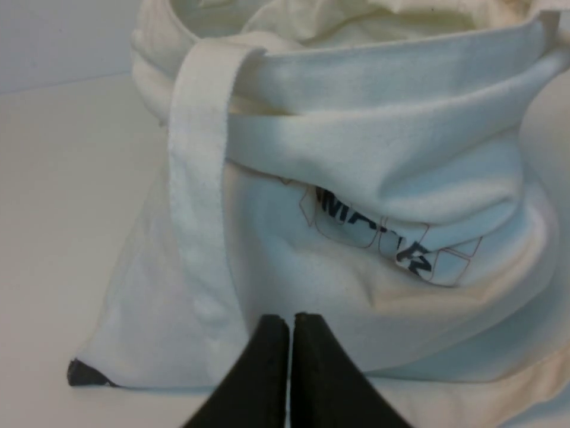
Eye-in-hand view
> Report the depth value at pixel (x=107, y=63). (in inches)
20.6 inches
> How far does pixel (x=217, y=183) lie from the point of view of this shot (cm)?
15.5 centimeters
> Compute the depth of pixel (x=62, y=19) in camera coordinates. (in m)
0.487 meters
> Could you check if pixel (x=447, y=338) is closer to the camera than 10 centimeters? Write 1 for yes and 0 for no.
0
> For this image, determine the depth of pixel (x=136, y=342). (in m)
0.248 meters
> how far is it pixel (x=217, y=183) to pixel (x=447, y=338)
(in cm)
12.3 centimeters
